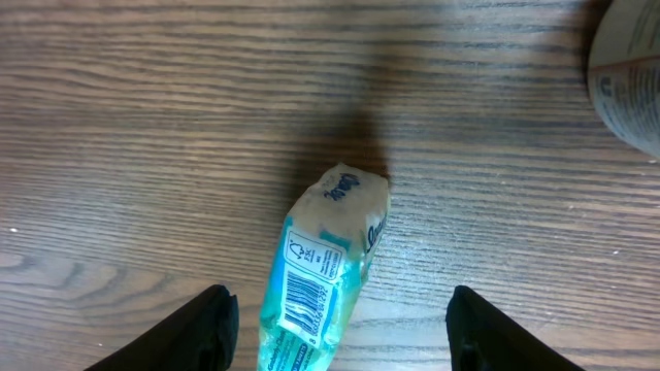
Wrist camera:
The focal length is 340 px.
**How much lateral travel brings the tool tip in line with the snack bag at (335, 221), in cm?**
right 0.2cm

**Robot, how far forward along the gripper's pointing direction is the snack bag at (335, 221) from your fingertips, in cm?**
1.3cm

